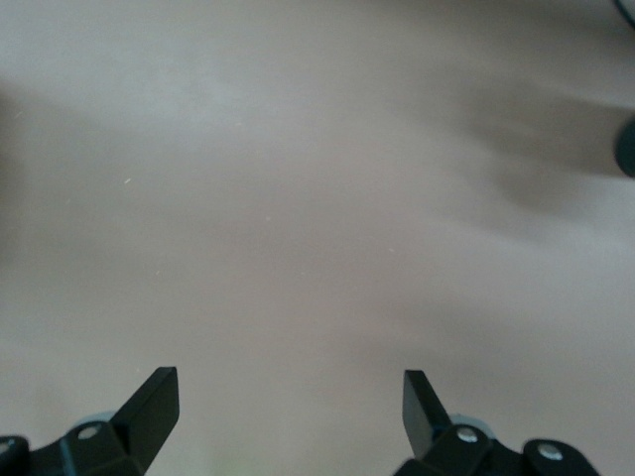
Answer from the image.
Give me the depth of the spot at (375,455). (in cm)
63.6cm

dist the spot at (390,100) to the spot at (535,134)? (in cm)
21.5cm

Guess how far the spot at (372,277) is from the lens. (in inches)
23.2in

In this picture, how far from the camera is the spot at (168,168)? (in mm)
579mm

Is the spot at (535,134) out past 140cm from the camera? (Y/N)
N

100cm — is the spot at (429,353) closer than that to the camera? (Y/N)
Y

